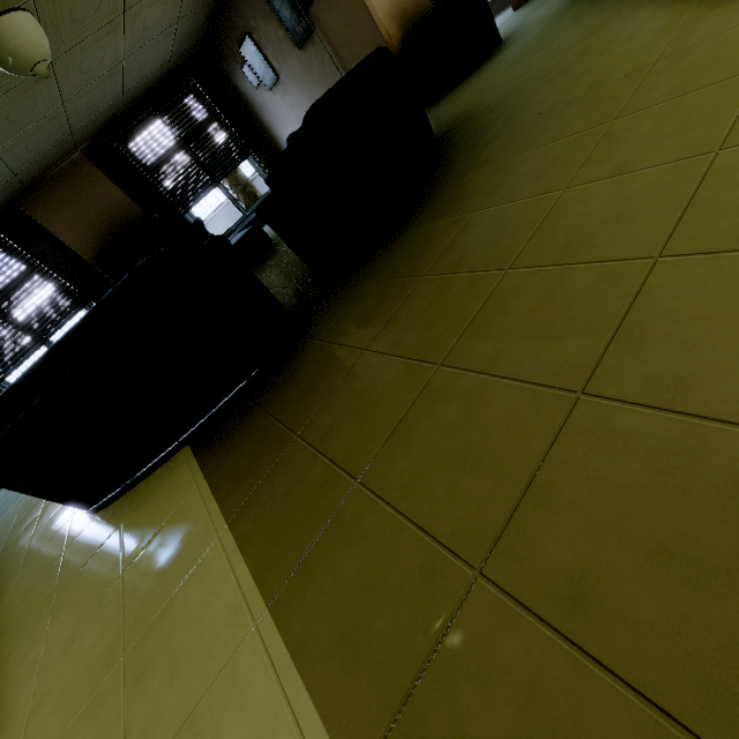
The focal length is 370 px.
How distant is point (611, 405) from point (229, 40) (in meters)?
8.49

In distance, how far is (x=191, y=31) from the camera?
5.79 meters

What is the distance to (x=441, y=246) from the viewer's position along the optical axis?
198cm

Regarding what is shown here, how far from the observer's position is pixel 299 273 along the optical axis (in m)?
3.46

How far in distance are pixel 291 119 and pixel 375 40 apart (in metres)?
2.72

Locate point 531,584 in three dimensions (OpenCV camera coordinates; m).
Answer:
(0.32, 0.43, 0.73)

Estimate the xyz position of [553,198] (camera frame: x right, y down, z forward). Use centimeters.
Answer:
(80, -75, 161)

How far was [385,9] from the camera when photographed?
4645 millimetres

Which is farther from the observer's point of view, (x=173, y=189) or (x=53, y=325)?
(x=173, y=189)

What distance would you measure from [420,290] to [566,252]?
66 centimetres

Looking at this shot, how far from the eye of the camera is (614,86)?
196cm

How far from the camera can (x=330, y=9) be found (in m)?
4.83

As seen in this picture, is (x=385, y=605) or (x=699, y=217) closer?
(x=385, y=605)

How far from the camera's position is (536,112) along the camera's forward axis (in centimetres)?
242

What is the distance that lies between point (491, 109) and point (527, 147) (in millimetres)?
1337

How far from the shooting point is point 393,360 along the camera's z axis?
5.08 ft

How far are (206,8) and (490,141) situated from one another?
19.1 feet

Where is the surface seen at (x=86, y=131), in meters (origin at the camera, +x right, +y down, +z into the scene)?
(-4.46, -3.75, 5.81)

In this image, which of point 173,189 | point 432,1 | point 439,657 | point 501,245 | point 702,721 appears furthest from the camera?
point 173,189

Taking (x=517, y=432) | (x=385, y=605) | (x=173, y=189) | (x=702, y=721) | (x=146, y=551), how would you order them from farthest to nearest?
(x=173, y=189)
(x=146, y=551)
(x=517, y=432)
(x=385, y=605)
(x=702, y=721)

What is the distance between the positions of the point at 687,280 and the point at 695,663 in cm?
86

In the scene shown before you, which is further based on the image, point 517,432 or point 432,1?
point 432,1

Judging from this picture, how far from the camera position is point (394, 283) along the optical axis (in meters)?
2.04
